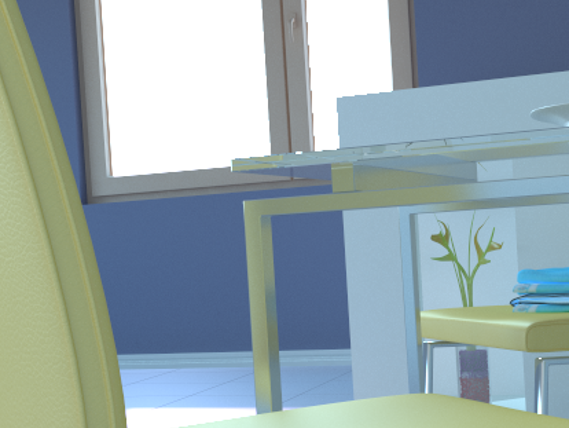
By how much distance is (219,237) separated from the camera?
500 centimetres

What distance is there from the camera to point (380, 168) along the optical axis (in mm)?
1182

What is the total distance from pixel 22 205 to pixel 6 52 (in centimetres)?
7

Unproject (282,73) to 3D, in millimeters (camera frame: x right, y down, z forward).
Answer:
(-13, -561, 4964)

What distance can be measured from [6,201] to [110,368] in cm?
9

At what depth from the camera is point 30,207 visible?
1.80 ft

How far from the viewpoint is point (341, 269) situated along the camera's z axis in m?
4.84

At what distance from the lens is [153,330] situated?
5095 millimetres

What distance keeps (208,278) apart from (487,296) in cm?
232

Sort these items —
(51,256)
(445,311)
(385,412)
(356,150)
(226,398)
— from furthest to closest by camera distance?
1. (226,398)
2. (445,311)
3. (356,150)
4. (385,412)
5. (51,256)

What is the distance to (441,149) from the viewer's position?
1030 millimetres

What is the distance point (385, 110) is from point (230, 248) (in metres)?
2.51

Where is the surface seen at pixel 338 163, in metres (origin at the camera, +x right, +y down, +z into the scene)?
(0.05, -0.04, 1.06)

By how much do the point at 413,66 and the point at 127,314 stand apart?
1.55 meters

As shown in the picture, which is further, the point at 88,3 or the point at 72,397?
the point at 88,3

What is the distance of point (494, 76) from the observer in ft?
15.3

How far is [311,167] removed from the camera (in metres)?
1.10

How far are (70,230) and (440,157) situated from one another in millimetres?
591

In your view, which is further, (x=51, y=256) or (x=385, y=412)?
(x=385, y=412)

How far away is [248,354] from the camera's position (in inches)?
195

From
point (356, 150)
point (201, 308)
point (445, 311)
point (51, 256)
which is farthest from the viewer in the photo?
point (201, 308)

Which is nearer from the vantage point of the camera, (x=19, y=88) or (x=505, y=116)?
(x=19, y=88)

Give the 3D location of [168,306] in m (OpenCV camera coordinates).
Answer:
(-0.49, 0.38, 5.07)
